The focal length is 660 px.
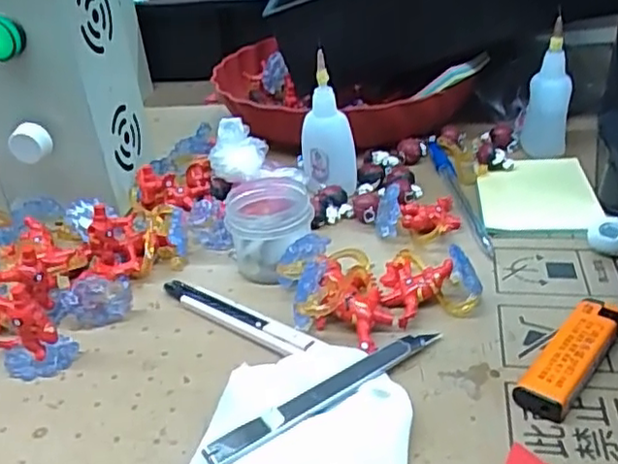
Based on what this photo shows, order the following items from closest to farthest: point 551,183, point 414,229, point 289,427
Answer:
point 289,427 → point 414,229 → point 551,183

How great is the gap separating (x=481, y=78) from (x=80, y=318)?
0.396 metres

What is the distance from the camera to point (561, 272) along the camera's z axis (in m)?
0.389

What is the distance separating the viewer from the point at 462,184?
496 millimetres

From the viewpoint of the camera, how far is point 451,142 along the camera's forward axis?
21.24 inches

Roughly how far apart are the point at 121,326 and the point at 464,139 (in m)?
0.314

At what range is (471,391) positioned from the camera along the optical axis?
311 mm

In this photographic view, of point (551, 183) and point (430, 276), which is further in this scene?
point (551, 183)

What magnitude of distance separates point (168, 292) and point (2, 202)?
0.659 ft

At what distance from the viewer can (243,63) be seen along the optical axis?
2.276ft

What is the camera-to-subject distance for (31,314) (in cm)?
34.1

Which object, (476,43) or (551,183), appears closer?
(551,183)

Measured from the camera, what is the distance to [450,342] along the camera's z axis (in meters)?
0.344

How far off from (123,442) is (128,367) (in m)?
0.054

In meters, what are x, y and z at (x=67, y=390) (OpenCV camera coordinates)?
(-0.126, 0.083, 0.343)

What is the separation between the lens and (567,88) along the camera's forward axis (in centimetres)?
50.4

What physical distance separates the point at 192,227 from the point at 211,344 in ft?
0.363

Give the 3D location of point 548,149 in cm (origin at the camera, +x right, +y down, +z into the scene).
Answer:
(18.9, -6.5, 51.8)

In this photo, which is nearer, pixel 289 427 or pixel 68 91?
pixel 289 427

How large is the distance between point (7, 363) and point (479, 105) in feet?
1.447

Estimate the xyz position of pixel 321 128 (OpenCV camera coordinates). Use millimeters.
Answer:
(9, -74, 472)

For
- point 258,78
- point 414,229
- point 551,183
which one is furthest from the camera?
point 258,78

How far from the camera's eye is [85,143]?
483 millimetres
